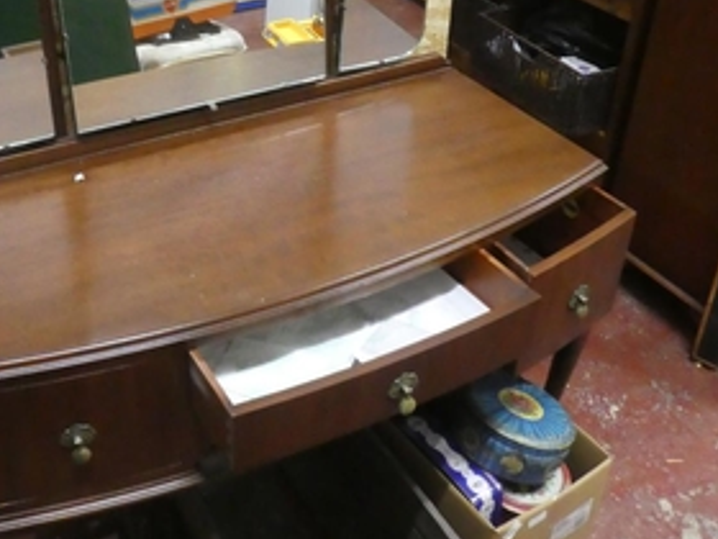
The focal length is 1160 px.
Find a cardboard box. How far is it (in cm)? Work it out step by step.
Position in the image: (519, 532)
Edge pixels: (444, 519), (596, 517)
Size in the image = sqrt((596 - 444)^2 + (519 - 517)^2) = 152 px
Actual size: about 24.2 cm
Depth = focal length * actual size / size in the image = 1160 * 24.2 / 152 = 184.7 cm
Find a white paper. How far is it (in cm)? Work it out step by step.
Position in the image: (337, 337)
Edge pixels: (214, 373), (483, 301)
Size in the image = sqrt((483 - 214)^2 + (373 - 301)^2) = 278 px
Actual size: about 37.5 cm
Depth = focal length * actual size / size in the image = 1160 * 37.5 / 278 = 156.5 cm
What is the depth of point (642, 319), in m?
2.491
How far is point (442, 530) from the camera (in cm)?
180.1
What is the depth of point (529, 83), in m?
2.464
